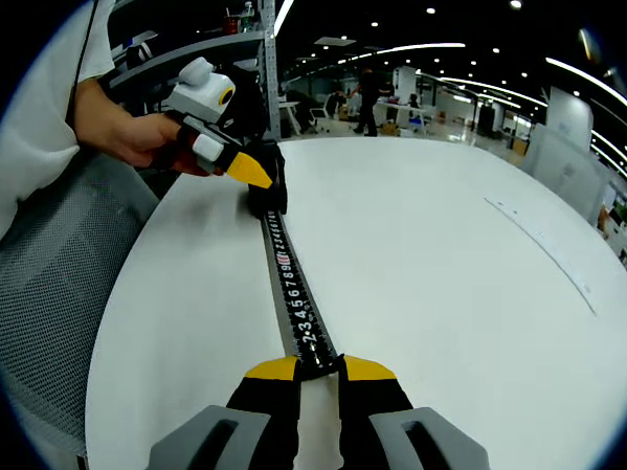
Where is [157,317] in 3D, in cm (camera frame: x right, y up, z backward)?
(-14.0, -7.1, -15.2)

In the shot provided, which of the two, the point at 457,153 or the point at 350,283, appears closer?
the point at 350,283

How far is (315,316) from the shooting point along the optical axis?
0.437 ft

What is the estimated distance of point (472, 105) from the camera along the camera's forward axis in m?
3.724

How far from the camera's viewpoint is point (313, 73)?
4.414 meters

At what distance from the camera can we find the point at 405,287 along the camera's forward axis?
0.171m

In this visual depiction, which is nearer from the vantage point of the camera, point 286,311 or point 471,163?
point 286,311

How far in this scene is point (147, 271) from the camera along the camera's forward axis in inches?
8.02

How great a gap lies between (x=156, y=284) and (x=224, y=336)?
4.43 inches

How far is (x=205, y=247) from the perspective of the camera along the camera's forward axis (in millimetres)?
236

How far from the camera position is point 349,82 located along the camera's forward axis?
14.665 feet

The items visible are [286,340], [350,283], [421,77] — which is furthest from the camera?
[421,77]

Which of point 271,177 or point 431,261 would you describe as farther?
point 271,177

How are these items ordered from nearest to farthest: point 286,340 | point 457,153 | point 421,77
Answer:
point 286,340 → point 457,153 → point 421,77

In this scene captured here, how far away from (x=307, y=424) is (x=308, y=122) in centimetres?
473.1

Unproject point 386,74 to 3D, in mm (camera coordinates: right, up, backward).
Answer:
(1783, 4067, -4295)

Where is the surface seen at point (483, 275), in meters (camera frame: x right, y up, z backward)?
(0.166, -0.038, -0.169)

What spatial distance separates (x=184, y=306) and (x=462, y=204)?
38.1cm

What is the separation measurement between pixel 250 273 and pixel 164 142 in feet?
0.616

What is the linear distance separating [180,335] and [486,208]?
0.424m

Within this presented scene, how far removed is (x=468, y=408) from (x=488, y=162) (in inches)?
27.78

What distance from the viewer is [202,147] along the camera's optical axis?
7.77 inches

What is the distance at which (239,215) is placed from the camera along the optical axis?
0.292m
